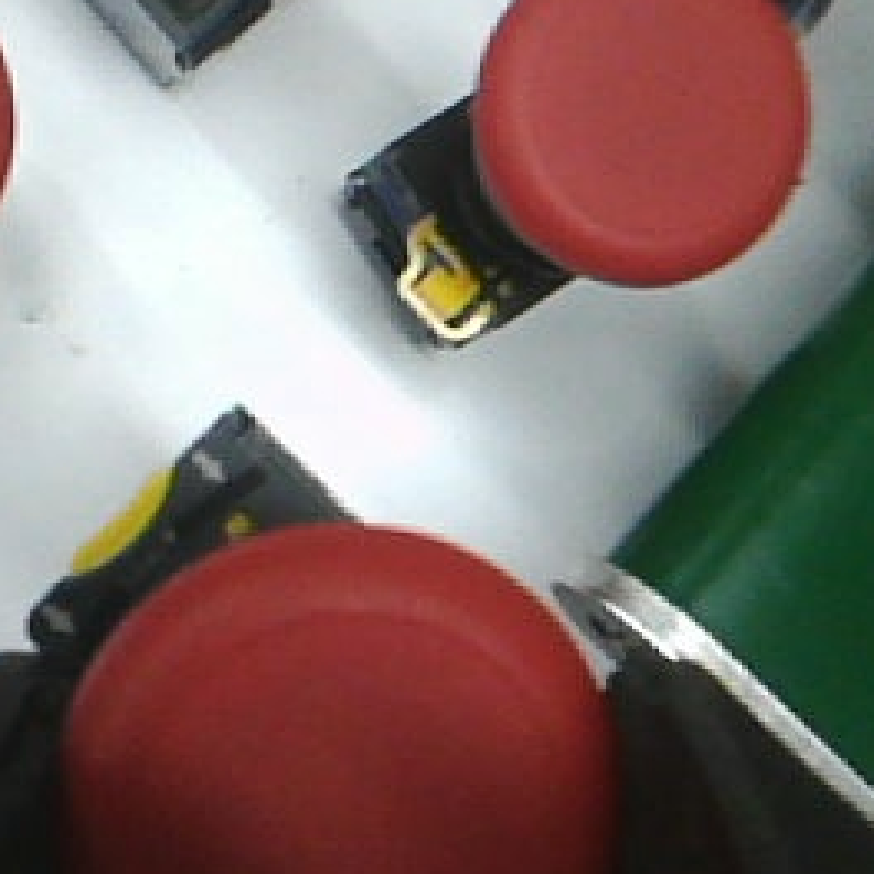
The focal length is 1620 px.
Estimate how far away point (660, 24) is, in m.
0.18
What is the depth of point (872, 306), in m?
0.19
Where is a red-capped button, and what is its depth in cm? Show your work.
Pixel: (643, 84)
Edges: (475, 110), (806, 110)
Span in pixels = 806 - 475 = 331 px
Real span: about 3.7 cm
Depth = focal length * real span / span in pixels = 1620 * 3.7 / 331 = 18.1 cm
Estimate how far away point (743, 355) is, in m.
0.26
